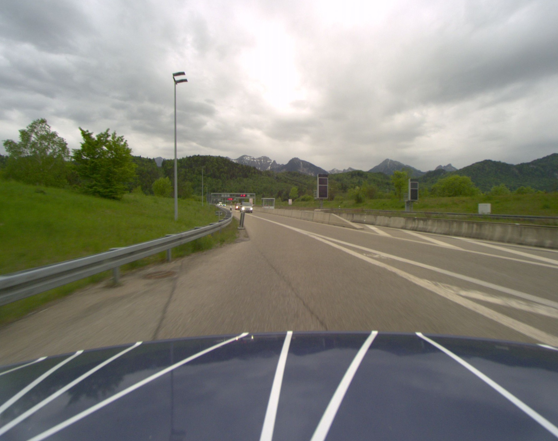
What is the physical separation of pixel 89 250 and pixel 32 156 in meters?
31.6

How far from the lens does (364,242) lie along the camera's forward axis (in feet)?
36.0

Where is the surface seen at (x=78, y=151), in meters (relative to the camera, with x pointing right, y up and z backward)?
(-15.86, 5.53, -20.56)

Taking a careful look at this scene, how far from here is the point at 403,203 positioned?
4546cm

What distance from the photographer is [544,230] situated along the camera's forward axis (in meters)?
9.90

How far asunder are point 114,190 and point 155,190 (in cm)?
4665

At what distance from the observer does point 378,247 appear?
9.56 meters

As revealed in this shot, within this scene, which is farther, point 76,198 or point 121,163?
point 121,163

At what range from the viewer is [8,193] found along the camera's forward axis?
1265cm

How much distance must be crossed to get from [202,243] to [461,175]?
58858mm

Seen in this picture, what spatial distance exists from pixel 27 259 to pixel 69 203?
33.4 feet

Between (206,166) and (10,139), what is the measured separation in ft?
131

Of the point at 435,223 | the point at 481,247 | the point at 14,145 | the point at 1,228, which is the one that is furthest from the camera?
the point at 14,145

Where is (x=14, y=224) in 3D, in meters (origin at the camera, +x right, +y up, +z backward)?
(-7.92, -0.11, -8.00)

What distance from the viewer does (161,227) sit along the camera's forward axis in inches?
570

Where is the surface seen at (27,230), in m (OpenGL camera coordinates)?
(-7.50, -0.29, -7.95)

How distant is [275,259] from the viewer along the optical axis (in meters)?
7.68

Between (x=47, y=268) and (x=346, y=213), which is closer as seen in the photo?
(x=47, y=268)

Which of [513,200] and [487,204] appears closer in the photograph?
[487,204]

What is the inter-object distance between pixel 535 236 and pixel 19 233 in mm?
18470

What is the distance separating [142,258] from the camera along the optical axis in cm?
535

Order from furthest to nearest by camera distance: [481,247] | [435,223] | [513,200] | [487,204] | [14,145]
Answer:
[513,200]
[487,204]
[14,145]
[435,223]
[481,247]

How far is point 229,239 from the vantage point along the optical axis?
11.7 metres
